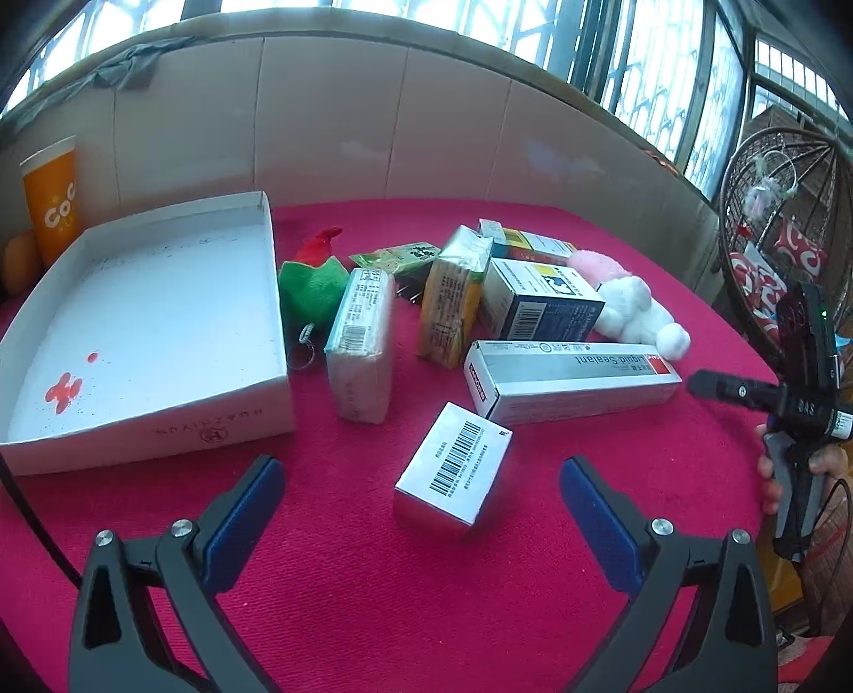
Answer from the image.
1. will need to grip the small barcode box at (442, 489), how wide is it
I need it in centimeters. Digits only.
3.4
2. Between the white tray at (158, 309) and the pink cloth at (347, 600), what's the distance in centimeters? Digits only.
24.0
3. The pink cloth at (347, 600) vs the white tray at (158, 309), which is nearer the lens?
pink cloth
